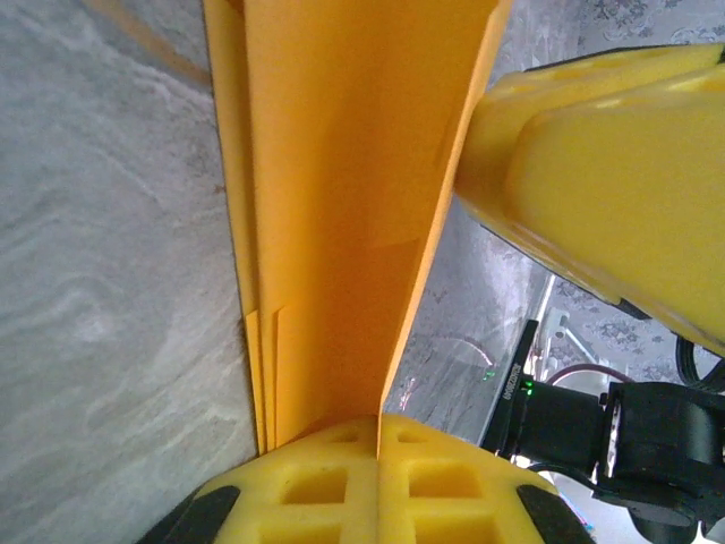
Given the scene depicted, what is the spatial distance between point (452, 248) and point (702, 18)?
462mm

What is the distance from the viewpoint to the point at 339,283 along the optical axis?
7.7 centimetres

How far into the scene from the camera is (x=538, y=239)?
65mm

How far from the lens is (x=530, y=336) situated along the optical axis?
402 mm

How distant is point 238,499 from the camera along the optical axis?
0.198 feet

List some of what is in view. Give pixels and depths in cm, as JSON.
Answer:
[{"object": "folded layers", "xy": [341, 204], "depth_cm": 7.2}]

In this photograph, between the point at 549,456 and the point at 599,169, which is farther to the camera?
the point at 549,456

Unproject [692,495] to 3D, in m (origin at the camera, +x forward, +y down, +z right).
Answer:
(0.275, 0.140, 0.203)

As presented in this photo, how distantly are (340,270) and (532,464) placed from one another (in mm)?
330

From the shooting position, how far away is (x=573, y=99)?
73mm

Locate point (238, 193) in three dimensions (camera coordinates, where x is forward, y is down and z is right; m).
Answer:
(0.060, -0.011, -0.018)

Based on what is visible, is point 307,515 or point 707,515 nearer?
point 307,515

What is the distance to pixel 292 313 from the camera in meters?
0.072

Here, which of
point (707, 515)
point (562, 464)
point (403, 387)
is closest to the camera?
point (403, 387)

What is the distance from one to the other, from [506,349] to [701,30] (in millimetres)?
384

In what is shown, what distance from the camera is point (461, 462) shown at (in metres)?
0.070

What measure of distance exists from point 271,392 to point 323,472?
15mm

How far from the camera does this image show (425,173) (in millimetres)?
72
